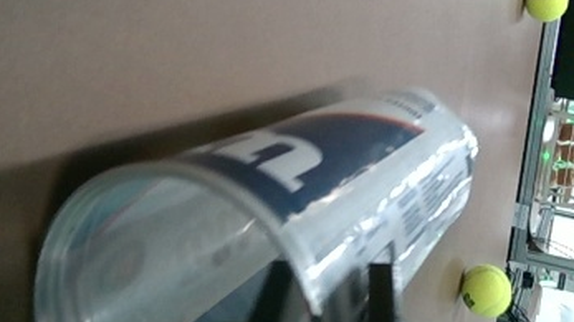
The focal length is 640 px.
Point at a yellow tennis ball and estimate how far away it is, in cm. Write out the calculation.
Location: (485, 284)
Edges: (486, 265), (486, 316)
Size in pixels = 316 − 265 = 51 px
Actual size ≈ 6.6 cm
Distance from the camera = focal length × actual size / size in pixels = 640 × 6.6 / 51 = 82.8 cm
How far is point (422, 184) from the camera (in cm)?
22.3
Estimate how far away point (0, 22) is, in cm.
13.3
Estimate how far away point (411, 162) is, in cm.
22.3
